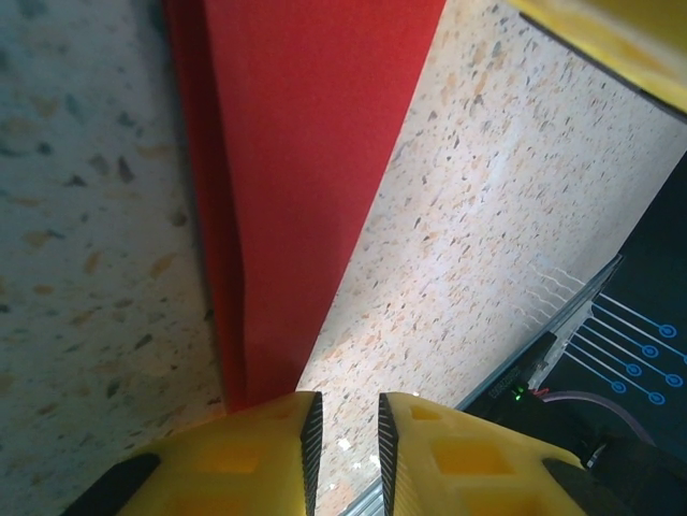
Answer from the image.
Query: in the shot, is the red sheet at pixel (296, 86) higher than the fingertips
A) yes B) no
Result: A) yes
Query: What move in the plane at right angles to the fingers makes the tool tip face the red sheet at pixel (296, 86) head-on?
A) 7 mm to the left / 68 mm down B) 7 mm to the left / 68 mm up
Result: B) 7 mm to the left / 68 mm up
